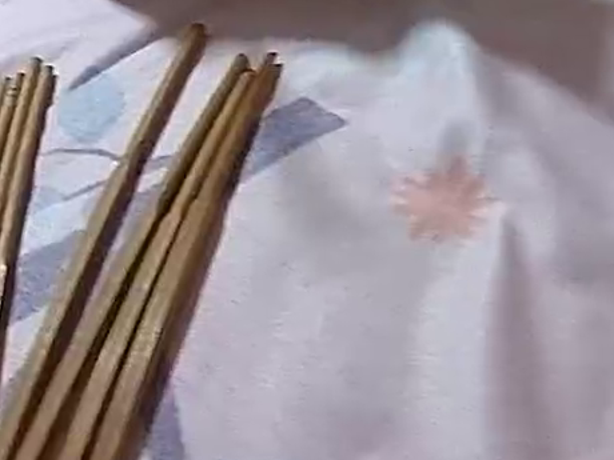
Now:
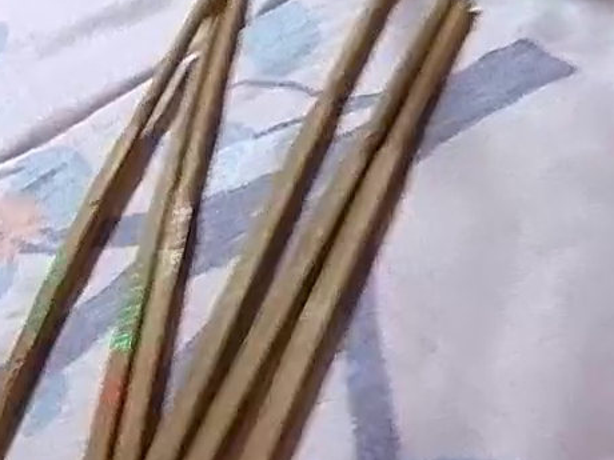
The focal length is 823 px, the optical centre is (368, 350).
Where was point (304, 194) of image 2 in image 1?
[107, 246]
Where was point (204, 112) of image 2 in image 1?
[18, 180]
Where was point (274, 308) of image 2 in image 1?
[79, 347]
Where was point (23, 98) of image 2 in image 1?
out of view
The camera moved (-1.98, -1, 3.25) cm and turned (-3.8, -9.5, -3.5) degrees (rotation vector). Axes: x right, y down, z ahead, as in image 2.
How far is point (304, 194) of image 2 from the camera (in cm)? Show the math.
Same point in image 1: (107, 246)
Lens distortion: too large to triangulate
Depth by eye ≈ 22.2 cm
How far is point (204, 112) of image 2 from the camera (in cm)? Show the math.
Same point in image 1: (18, 180)
Lens distortion: too large to triangulate
Depth by eye ≈ 24.2 cm
